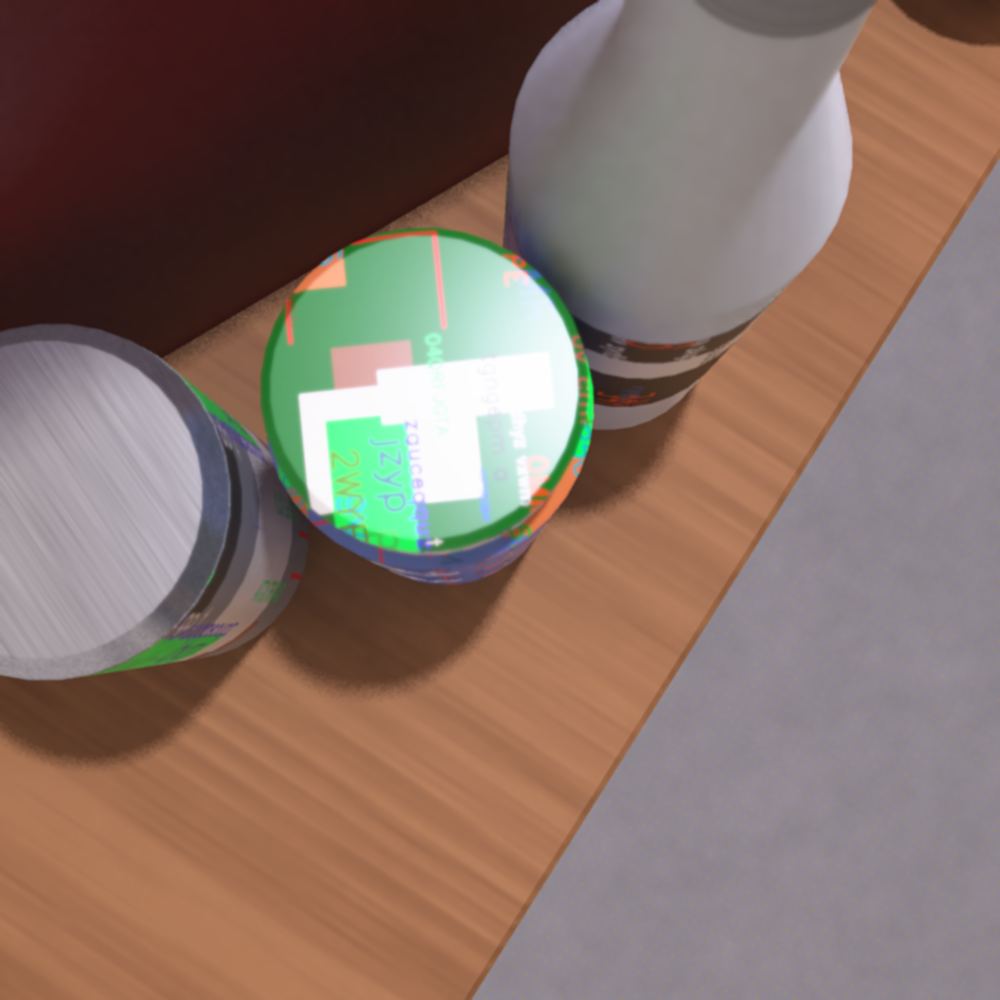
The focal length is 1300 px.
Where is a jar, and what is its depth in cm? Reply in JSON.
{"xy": [427, 402], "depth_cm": 21.7}
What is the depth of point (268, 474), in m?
0.297
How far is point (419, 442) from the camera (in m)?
0.216
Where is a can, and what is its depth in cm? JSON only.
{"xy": [130, 512], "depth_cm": 23.6}
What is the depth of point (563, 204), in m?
0.213
